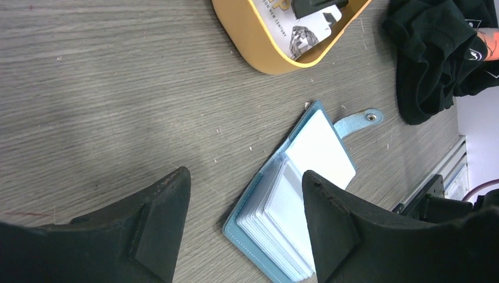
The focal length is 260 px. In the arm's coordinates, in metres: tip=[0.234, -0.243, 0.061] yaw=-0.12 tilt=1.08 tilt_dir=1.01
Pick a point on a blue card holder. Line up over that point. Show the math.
Blue card holder: at (366, 118)
Spot straight below the gripper: (205, 170)
Offset right in the image ~ 0.172 m
Offset up in the image ~ 0.050 m
Image right, in the arm's axes = (cos(yaw), sin(yaw)) = (cos(-0.12), sin(-0.12)) = (0.993, -0.120)
Image up, in the arm's axes = (-sin(yaw), cos(yaw)) = (0.120, 0.993)
Move = offset right * image right + offset up * image up = 0.172 * (0.993, -0.120) + 0.050 * (0.120, 0.993) = (0.177, 0.029) m
Goal = tip + move = (0.234, -0.243) + (0.177, 0.029) = (0.411, -0.214) m
Length of the move = sqrt(0.177**2 + 0.029**2) = 0.179 m
Lined up to begin with (within 0.02 m)? 0.179 >= 0.02, so no
